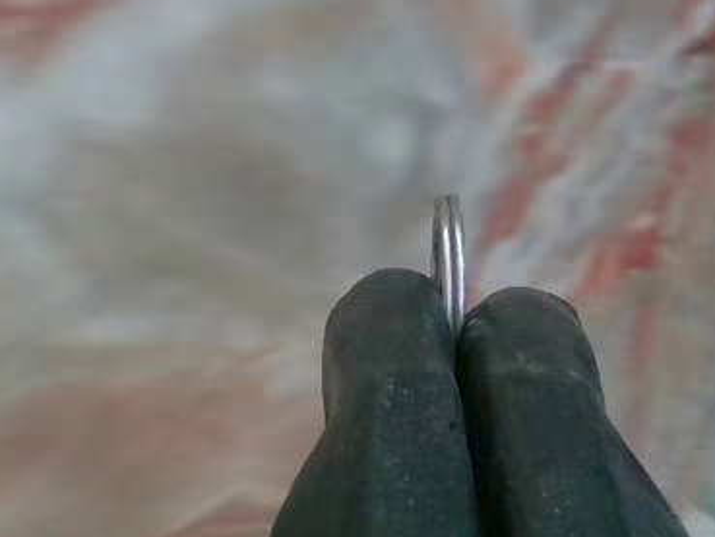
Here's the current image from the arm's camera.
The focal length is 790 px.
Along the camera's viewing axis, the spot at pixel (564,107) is 36.6 centimetres out.
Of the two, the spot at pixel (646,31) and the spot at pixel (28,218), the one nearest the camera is the spot at pixel (28,218).
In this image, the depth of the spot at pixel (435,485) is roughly 6.0 centimetres.
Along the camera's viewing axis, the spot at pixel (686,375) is 60.5 centimetres out.
